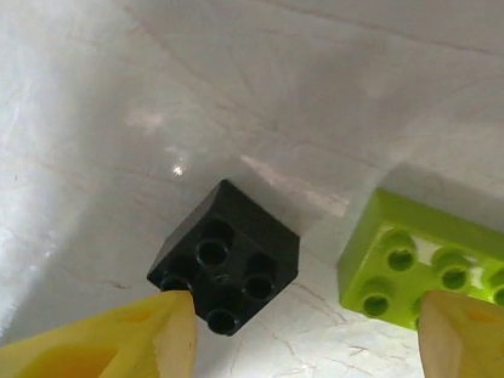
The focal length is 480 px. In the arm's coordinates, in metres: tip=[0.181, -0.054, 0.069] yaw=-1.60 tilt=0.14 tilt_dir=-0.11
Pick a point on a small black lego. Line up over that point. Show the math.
Small black lego: at (232, 255)
Where the gripper would land: (302, 195)
Gap right in the picture: about -0.020 m
Gap up in the picture: about -0.010 m
Picture right, in the arm's axes = (cos(yaw), sin(yaw)) = (cos(-1.60), sin(-1.60)) = (-0.029, -1.000)
Picture up, in the arm's axes = (-sin(yaw), cos(yaw)) = (1.000, -0.029)
Move = gap right * picture right + gap up * picture up = -0.020 * (-0.029, -1.000) + (-0.010) * (1.000, -0.029) = (-0.009, 0.020) m
New position = tip + move = (0.181, -0.054) + (-0.009, 0.020) = (0.172, -0.034) m
Distance to move = sqrt((-0.009)^2 + 0.020^2) = 0.022 m
Lined up already (within 0.02 m)? 0.022 >= 0.02, so no
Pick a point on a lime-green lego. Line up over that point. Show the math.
Lime-green lego: at (408, 249)
Where the gripper would land: (302, 195)
Gap right in the picture: about 0.028 m
Gap up in the picture: about -0.006 m
Picture right, in the arm's axes = (cos(yaw), sin(yaw)) = (cos(-1.60), sin(-1.60)) = (-0.029, -1.000)
Picture up, in the arm's axes = (-sin(yaw), cos(yaw)) = (1.000, -0.029)
Move = gap right * picture right + gap up * picture up = 0.028 * (-0.029, -1.000) + (-0.006) * (1.000, -0.029) = (-0.007, -0.028) m
New position = tip + move = (0.181, -0.054) + (-0.007, -0.028) = (0.174, -0.082) m
Distance to move = sqrt((-0.007)^2 + (-0.028)^2) = 0.029 m
Lined up already (within 0.02 m)? 0.029 >= 0.02, so no
